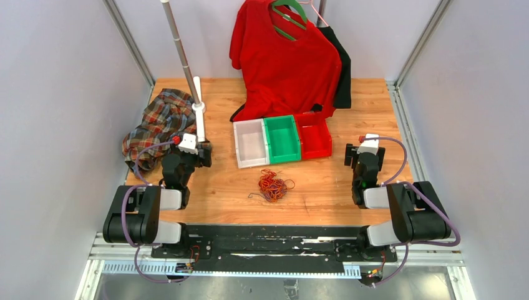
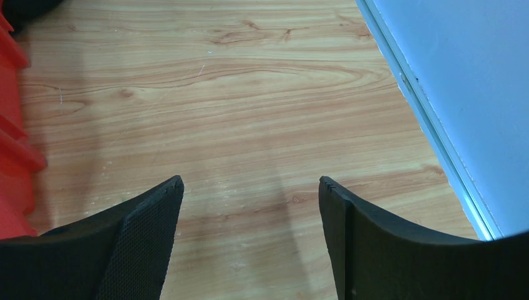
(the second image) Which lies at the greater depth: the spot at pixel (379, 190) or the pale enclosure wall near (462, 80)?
The pale enclosure wall near (462, 80)

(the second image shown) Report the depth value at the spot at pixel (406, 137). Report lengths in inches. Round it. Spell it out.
Ten inches

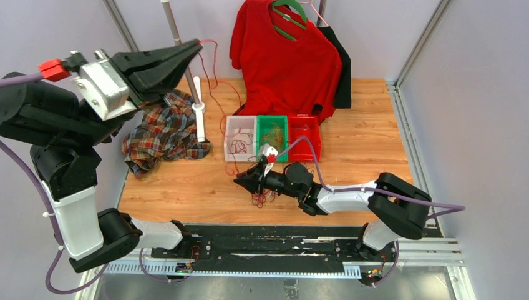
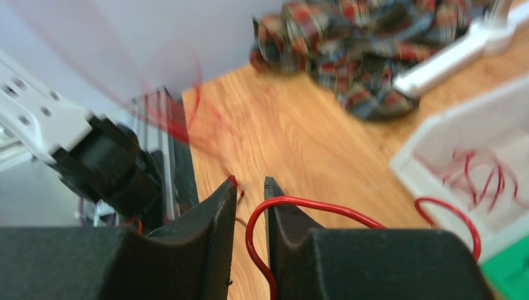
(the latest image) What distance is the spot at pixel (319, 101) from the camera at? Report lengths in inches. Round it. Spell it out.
Seventeen inches

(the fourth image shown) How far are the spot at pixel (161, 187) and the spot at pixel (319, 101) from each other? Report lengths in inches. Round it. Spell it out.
Eleven inches

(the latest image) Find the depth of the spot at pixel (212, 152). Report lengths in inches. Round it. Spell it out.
Seventeen inches

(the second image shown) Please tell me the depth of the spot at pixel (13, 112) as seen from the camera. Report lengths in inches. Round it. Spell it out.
Seven inches

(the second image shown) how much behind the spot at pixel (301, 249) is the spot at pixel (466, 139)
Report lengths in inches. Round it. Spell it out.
Five inches

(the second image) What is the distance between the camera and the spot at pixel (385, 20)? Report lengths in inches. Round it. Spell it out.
Fifteen inches

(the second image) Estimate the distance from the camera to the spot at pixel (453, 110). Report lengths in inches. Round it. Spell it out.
Twelve inches

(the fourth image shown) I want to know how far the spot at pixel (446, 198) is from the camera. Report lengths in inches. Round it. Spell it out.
Ten inches

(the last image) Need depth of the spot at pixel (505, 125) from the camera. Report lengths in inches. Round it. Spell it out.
Twelve inches

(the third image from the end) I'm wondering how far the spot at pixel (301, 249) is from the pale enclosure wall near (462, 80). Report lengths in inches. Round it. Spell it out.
Eleven inches

